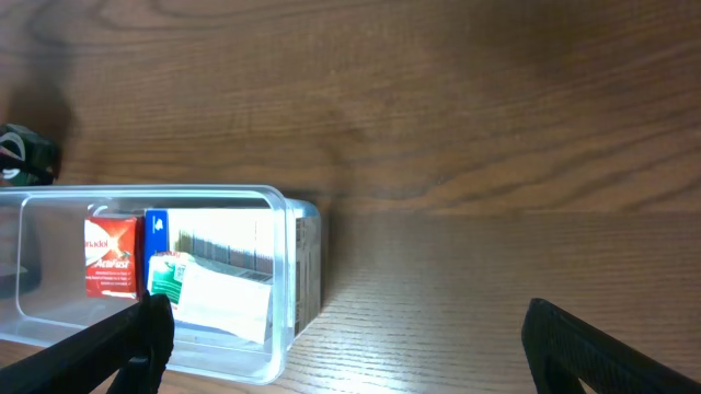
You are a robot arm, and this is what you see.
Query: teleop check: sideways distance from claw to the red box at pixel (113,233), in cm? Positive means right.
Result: -21.9
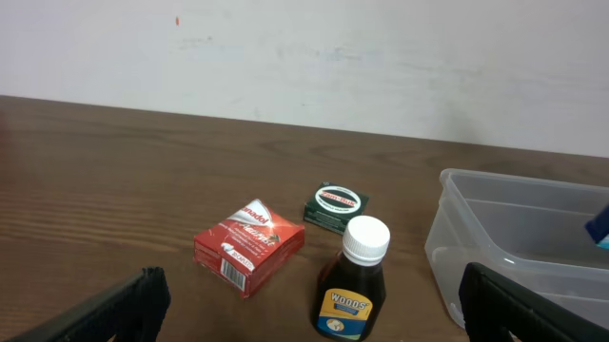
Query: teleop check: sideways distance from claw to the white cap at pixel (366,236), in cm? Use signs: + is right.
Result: 4.0
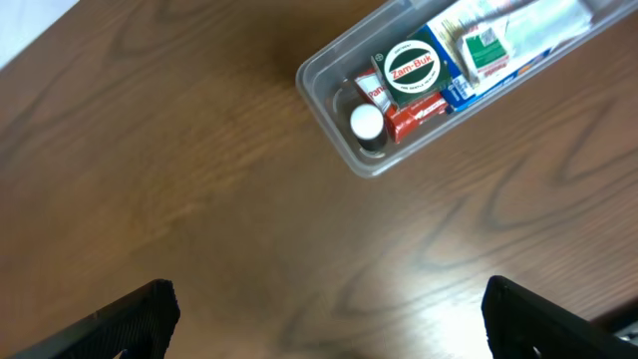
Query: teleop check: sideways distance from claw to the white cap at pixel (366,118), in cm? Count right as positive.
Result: 4.0
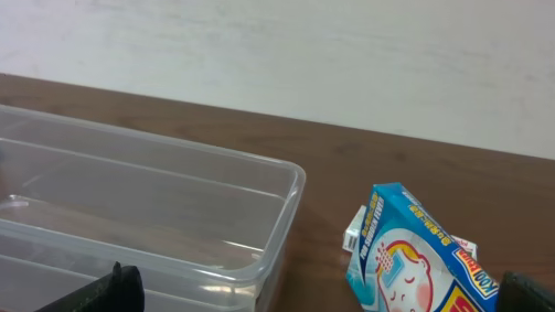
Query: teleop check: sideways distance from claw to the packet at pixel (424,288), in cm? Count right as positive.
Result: 6.6
